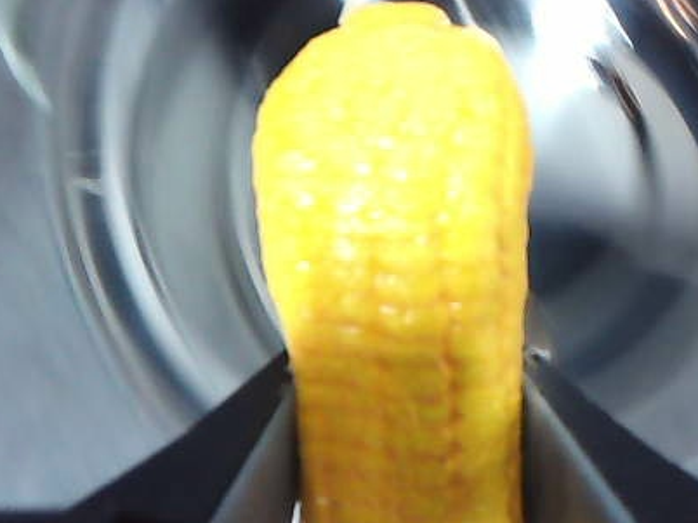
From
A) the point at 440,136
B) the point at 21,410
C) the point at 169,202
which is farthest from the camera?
the point at 21,410

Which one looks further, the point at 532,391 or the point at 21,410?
the point at 21,410

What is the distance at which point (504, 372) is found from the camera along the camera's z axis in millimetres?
105

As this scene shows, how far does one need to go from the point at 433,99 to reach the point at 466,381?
0.037 m

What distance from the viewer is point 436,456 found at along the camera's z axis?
0.336ft

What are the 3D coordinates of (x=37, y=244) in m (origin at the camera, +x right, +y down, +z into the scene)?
(-0.146, -0.009, 0.386)

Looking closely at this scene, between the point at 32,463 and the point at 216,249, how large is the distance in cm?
15.2

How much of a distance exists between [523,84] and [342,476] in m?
0.247

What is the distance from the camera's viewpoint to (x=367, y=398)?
0.336 feet

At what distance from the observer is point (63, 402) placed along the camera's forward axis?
370 millimetres

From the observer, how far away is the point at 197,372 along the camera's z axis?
0.223m

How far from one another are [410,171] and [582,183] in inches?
9.14

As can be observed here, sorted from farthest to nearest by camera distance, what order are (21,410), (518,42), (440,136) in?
(21,410), (518,42), (440,136)

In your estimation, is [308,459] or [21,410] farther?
[21,410]

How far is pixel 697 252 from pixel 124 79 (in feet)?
0.695

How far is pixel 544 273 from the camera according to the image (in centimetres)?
31.3

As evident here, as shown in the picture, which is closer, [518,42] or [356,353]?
[356,353]

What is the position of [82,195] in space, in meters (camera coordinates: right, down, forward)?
(-0.078, -0.020, 0.238)

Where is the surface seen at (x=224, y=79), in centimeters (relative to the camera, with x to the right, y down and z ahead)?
(-4.6, -6.8, 29.3)

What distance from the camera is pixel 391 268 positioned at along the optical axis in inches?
3.84

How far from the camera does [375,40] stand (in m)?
0.107

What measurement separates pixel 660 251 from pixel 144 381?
194mm

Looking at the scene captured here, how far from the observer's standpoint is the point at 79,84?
247 millimetres
